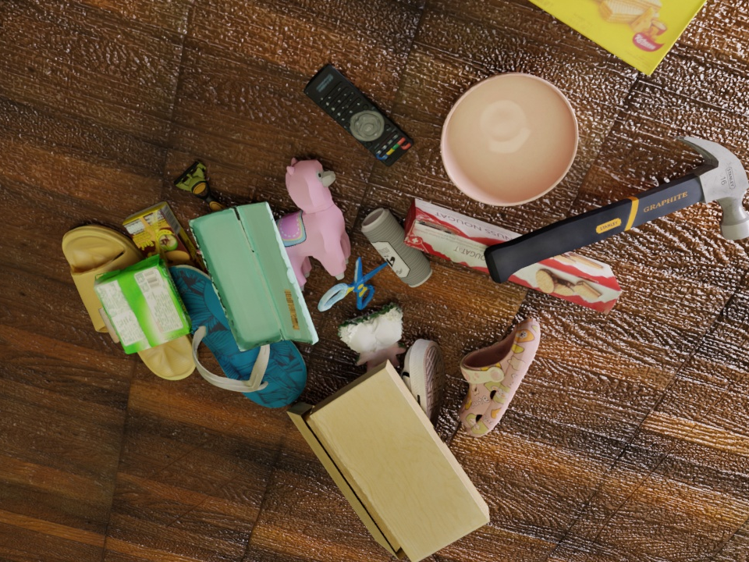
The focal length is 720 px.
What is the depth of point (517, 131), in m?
0.77
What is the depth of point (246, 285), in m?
0.87
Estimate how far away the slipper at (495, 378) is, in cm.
98.7
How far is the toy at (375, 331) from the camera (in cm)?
99.9
